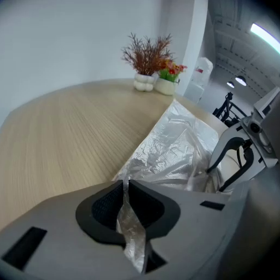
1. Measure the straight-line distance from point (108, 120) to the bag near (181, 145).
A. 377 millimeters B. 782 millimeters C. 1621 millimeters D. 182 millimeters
D. 182 millimeters
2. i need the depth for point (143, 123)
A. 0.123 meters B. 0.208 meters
B. 0.208 meters
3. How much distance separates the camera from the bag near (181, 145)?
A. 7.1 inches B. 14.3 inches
A. 7.1 inches
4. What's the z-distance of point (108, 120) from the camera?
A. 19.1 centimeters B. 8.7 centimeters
A. 19.1 centimeters
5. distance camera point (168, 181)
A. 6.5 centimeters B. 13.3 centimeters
B. 13.3 centimeters
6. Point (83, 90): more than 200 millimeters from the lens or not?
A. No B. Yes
B. Yes
